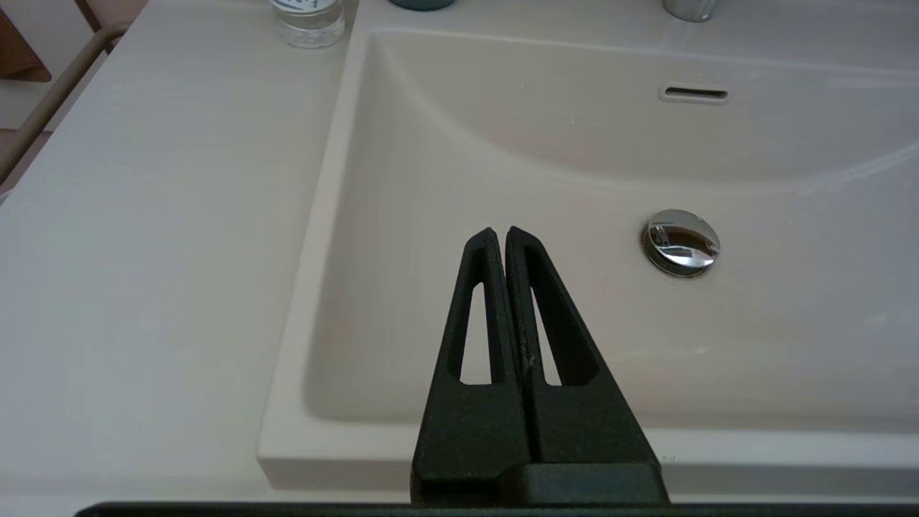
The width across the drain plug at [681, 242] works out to 6.4 cm.
